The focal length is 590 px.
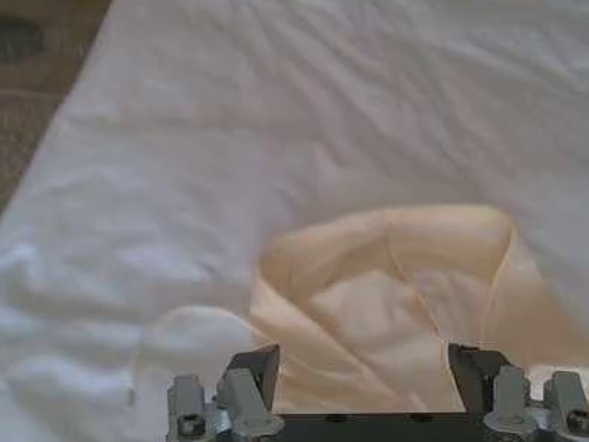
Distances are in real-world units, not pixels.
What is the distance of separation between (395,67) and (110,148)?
1.479 ft

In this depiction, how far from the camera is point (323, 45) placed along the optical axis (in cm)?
90.9

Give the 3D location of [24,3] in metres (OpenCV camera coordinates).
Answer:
(-0.991, -0.803, 2.225)

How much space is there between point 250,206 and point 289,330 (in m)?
0.155

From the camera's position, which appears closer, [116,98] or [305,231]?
[305,231]

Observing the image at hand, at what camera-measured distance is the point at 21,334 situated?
473mm

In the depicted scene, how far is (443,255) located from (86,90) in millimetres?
476

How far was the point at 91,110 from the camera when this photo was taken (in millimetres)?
709

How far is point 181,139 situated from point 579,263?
0.463 metres

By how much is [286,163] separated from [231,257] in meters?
0.154

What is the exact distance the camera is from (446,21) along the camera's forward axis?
3.446ft

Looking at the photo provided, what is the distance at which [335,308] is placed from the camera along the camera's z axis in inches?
20.44

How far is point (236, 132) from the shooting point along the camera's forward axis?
693 millimetres

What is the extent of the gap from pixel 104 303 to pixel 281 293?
150 millimetres

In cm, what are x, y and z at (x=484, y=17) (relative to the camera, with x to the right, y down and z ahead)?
(36.2, -38.8, 108.7)

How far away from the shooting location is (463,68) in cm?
91.6

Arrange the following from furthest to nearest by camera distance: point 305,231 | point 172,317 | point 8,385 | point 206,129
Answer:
point 206,129
point 305,231
point 172,317
point 8,385

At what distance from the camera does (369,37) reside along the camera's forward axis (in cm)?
94.9

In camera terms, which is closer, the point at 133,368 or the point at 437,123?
the point at 133,368

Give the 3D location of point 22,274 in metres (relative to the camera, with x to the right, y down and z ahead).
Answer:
(-0.236, 0.047, 0.525)

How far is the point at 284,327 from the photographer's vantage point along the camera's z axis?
0.502 metres

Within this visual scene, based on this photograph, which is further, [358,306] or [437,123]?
[437,123]

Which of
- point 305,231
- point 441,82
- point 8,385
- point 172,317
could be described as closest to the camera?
point 8,385
